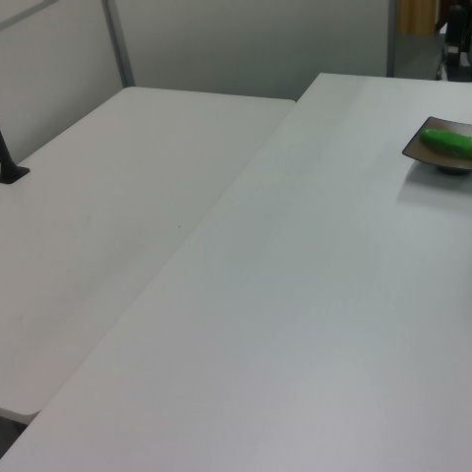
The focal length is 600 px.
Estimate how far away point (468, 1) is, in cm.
100.2
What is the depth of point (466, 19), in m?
1.02
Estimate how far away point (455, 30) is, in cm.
102.8
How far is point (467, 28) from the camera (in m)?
1.02
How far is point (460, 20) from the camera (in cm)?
98.7
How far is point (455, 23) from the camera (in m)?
0.99
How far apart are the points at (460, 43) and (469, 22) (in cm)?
4.4
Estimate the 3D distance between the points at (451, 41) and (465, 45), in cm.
12.3
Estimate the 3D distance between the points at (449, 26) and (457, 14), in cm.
2.2
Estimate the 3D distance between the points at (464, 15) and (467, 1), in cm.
3.6
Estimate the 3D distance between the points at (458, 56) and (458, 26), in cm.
6.0
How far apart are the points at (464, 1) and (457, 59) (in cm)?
9.4
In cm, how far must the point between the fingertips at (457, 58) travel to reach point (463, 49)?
4.4
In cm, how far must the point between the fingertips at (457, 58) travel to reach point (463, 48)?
4.4
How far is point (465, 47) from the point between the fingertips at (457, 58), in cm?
4.5
